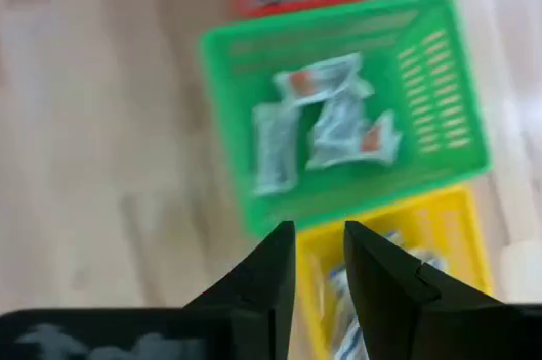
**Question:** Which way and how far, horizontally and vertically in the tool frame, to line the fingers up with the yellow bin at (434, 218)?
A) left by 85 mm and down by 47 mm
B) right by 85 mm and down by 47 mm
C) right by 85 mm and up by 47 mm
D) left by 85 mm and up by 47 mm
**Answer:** B) right by 85 mm and down by 47 mm

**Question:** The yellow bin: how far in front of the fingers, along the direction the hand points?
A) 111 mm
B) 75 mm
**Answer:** A) 111 mm

